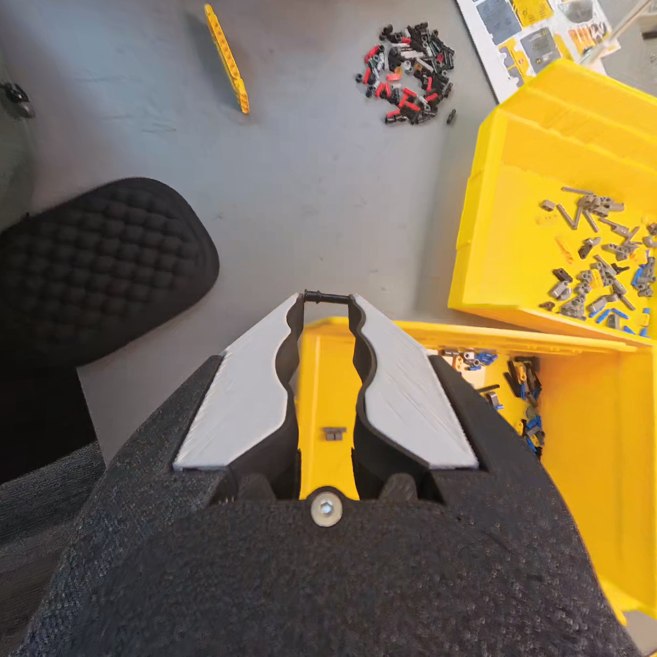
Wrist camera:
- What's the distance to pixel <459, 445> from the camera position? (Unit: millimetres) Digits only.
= 67
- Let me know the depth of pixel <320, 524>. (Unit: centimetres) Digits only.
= 5.1
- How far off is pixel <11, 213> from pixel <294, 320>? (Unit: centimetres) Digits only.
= 29.8
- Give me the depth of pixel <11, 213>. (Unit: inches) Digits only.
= 9.5
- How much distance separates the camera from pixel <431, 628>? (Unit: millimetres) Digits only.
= 40
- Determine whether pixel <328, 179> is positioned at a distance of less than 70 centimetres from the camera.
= Yes
